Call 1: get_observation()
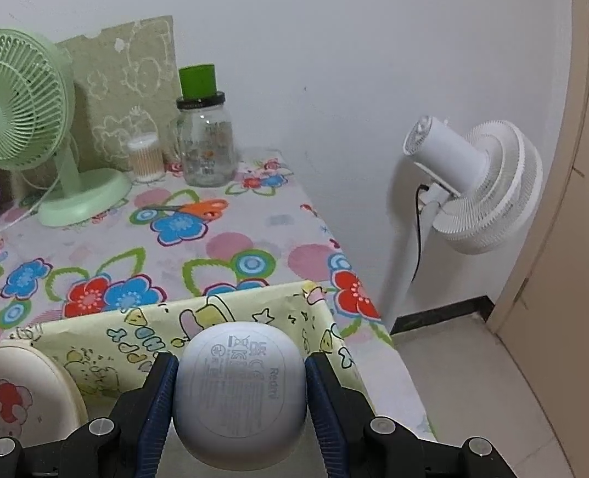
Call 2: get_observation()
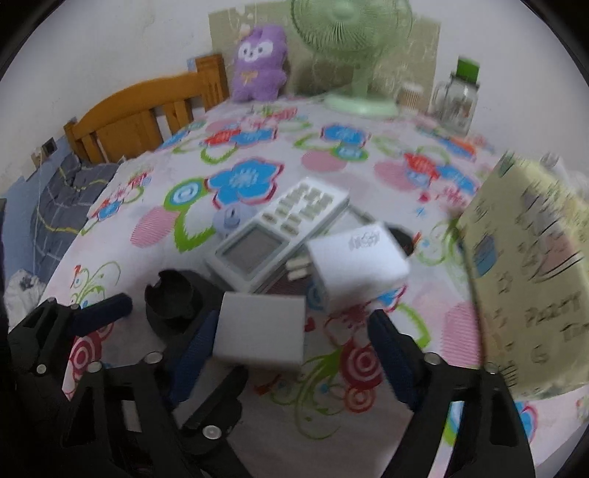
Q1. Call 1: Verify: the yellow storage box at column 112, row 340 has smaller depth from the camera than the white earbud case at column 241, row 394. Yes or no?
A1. no

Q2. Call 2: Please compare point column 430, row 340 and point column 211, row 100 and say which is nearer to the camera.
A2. Pretty sure it's point column 430, row 340.

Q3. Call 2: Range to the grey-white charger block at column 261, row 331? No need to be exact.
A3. Approximately 108 mm.

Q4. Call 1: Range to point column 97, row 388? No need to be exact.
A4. Maybe 184 mm.

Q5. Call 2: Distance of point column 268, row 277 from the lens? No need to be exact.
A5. Estimated at 142 mm.

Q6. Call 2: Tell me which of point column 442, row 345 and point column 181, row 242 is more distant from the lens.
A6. Point column 181, row 242 is farther.

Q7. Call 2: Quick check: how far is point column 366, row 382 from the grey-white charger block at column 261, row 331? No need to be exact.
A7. That's roughly 67 mm.

